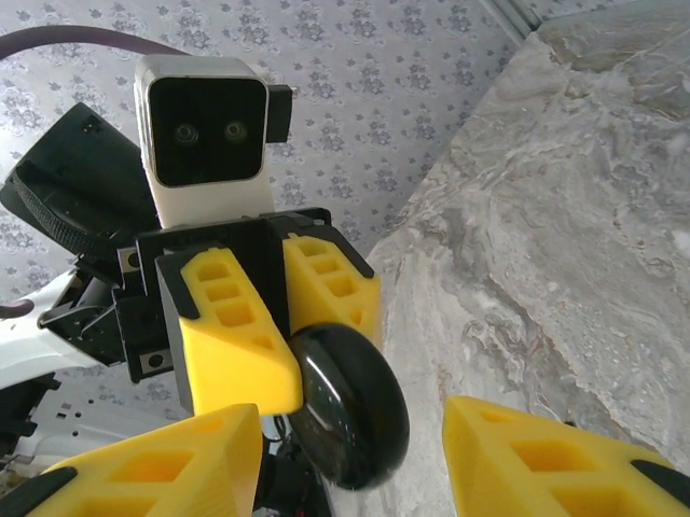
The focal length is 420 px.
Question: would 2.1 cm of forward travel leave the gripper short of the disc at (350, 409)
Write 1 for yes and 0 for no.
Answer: 0

